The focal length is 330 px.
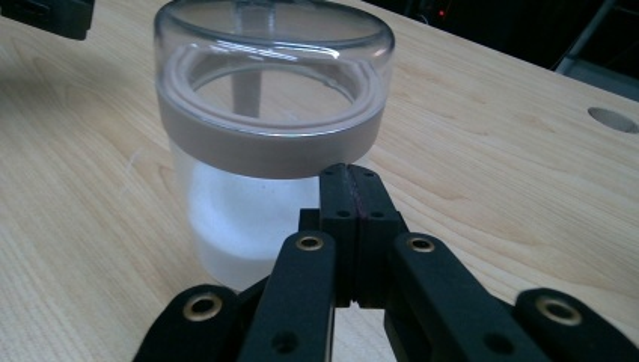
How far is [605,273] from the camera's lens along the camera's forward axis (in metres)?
0.19

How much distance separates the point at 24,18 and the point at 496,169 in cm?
32.6

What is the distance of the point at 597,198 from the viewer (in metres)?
0.24

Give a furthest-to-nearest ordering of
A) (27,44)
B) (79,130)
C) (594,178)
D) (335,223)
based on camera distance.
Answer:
(27,44) → (594,178) → (79,130) → (335,223)

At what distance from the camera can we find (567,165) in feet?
0.87

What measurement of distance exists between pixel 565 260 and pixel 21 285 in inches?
10.94

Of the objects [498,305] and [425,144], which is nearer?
[498,305]

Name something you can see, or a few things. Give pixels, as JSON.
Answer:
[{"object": "jar", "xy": [264, 136]}]

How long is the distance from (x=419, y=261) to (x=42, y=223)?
0.19 m

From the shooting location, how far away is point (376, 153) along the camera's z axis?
243mm

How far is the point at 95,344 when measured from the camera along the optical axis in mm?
127

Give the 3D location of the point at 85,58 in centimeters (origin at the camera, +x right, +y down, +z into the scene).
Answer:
(-20.7, -10.9, 28.8)

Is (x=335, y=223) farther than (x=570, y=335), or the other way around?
(x=335, y=223)

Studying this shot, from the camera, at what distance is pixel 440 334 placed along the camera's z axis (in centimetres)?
5.2

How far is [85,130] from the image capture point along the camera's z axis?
0.22 meters

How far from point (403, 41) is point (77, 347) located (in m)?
0.44

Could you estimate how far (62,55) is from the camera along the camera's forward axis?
0.29 meters

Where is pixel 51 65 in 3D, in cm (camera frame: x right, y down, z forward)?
(-22.4, -9.7, 27.3)
